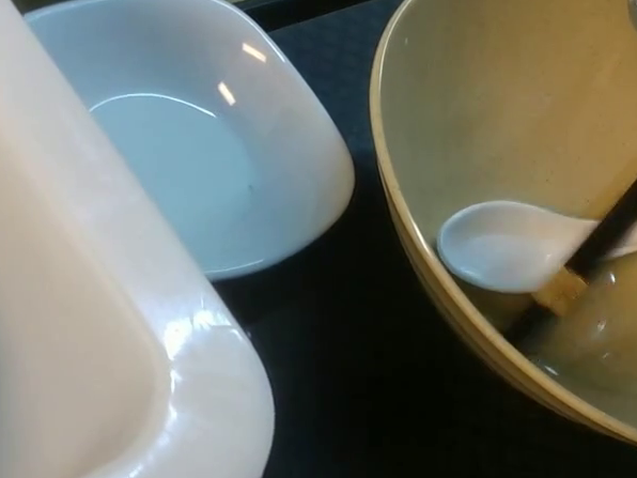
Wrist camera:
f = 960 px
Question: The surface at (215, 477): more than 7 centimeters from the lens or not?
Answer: Yes

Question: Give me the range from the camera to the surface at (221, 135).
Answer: About 40.0 centimeters

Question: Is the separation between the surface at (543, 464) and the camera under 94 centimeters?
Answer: Yes

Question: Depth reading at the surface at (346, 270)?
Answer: About 39.6 centimeters

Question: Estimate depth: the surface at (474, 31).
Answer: About 39.8 centimeters

